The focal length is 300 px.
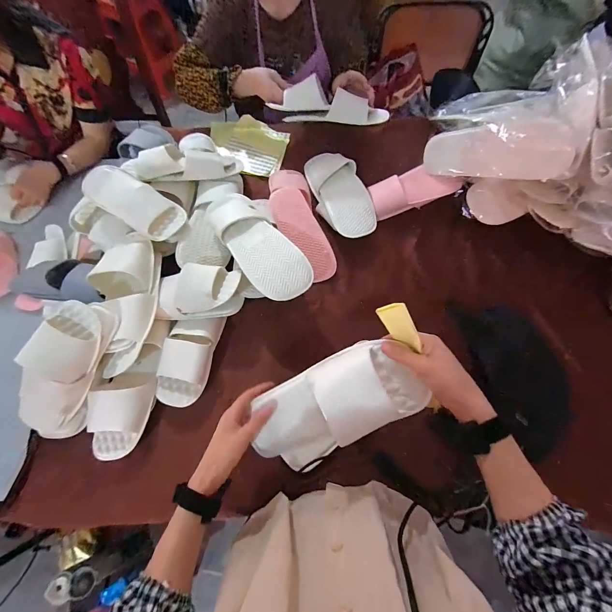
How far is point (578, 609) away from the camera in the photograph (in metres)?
0.242

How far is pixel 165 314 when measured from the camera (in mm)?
614

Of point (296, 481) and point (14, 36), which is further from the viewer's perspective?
point (14, 36)

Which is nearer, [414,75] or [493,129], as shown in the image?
[493,129]

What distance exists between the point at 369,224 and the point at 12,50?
107.3cm

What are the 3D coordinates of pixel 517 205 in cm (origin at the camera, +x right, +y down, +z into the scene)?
(47.2, -22.5, 67.9)

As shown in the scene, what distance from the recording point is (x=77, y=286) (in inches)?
26.58

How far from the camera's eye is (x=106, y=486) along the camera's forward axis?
563mm

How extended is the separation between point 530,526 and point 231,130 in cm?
104.0

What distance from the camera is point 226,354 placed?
661mm

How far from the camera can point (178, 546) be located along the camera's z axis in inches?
14.17

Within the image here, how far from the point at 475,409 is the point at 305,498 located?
0.286 meters

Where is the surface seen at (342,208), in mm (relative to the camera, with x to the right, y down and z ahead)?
(86, -228, 712)

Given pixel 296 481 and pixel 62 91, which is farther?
pixel 62 91

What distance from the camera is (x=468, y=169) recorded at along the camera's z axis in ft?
2.225

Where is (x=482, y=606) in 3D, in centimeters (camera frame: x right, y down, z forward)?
(13.6, 23.2, 23.4)

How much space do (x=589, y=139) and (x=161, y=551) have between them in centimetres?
91.4

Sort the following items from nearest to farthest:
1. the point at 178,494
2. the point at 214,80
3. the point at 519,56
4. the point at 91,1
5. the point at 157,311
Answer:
the point at 178,494 < the point at 157,311 < the point at 214,80 < the point at 91,1 < the point at 519,56

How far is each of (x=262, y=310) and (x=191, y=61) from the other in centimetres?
69.5

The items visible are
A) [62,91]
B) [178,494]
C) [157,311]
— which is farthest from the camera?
[62,91]

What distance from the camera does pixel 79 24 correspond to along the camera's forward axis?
1065 millimetres

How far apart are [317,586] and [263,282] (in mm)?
445

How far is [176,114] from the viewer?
79.36 inches
